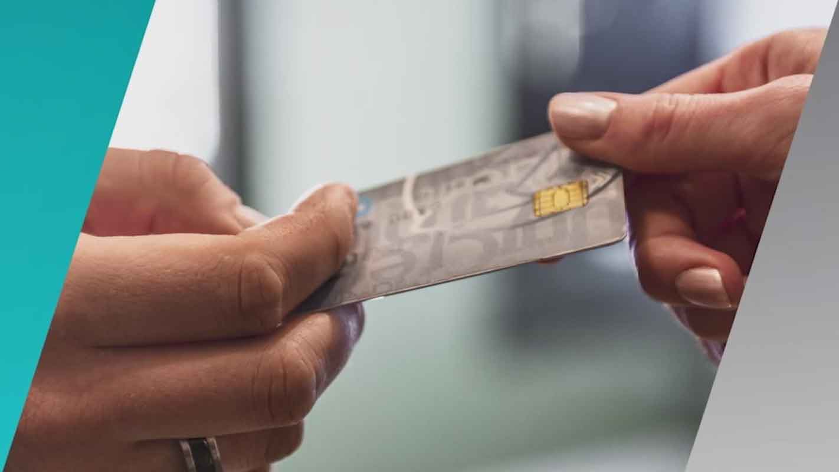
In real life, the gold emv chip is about 1.3 cm long.
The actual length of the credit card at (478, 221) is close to 7.8 cm.
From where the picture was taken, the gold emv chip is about 30.0 cm away.
